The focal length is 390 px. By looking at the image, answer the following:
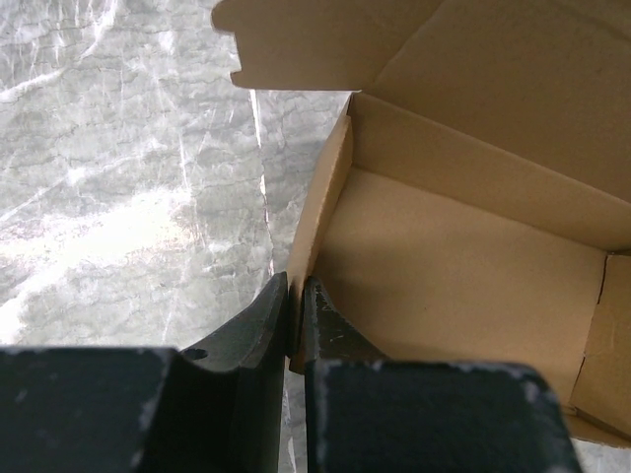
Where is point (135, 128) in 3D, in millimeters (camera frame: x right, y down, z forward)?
(-81, -50, 175)

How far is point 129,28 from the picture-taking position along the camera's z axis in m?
0.177

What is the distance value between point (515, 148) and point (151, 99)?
16.0 cm

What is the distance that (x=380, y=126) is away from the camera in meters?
0.161

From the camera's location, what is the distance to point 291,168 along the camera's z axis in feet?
0.620

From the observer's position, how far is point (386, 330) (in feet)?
0.626

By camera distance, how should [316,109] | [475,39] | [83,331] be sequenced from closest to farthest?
1. [475,39]
2. [83,331]
3. [316,109]

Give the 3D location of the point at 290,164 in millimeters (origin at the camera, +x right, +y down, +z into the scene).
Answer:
(-12, -37, 189)

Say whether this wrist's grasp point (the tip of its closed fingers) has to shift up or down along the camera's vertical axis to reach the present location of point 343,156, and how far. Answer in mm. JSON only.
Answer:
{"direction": "up", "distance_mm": 53}

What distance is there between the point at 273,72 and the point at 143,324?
12.0 cm

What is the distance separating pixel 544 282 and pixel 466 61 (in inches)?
5.74

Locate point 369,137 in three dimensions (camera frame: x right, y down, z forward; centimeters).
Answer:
(2.4, -4.5, 17.0)

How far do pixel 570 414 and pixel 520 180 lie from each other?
131 mm

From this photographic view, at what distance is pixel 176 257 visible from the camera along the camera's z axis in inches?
6.89

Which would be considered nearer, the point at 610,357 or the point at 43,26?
the point at 43,26

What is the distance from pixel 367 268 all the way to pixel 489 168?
0.072 m

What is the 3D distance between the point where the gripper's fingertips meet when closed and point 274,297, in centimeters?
3.4

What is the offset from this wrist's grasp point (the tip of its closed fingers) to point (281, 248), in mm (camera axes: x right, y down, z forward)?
(-10, -13, 36)

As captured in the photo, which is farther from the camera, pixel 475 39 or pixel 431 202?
pixel 431 202

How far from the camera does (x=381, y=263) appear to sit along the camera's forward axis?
193 mm

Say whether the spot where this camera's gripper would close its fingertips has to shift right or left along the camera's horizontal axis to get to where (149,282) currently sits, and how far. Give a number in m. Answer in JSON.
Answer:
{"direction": "left", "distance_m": 0.068}

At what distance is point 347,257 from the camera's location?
0.623ft

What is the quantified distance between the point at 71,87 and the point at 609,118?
0.211 metres

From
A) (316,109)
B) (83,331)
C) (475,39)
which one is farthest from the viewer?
(316,109)

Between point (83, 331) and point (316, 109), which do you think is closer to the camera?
point (83, 331)

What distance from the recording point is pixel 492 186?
0.600 feet

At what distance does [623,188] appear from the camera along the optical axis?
0.159 metres
